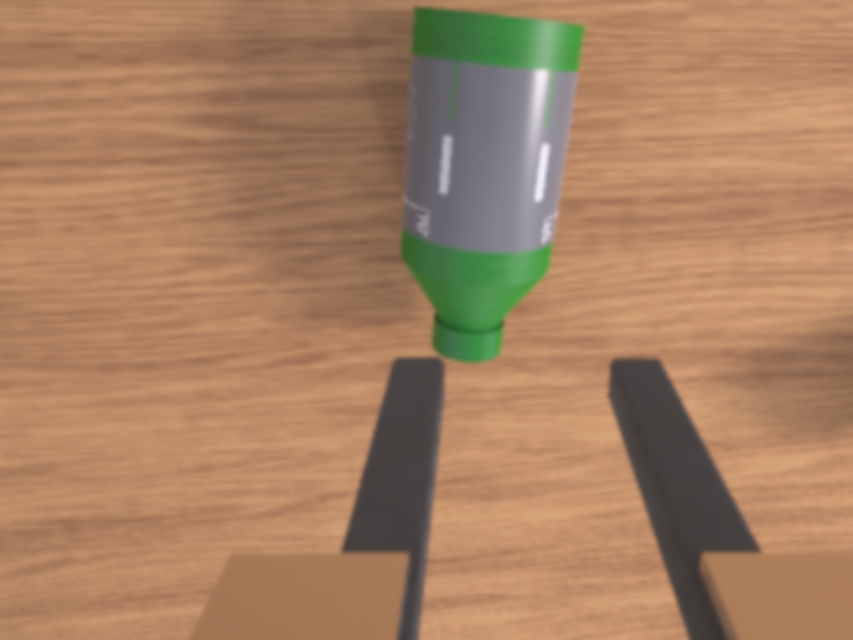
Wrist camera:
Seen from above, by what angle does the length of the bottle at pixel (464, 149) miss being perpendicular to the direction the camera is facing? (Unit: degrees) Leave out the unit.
86
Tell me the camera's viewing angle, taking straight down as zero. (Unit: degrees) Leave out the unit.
25
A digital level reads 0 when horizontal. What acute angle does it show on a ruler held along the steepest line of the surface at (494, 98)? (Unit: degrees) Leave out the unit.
4
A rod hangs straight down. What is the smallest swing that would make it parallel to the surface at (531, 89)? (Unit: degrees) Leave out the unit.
70
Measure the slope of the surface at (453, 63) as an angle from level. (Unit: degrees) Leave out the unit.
33
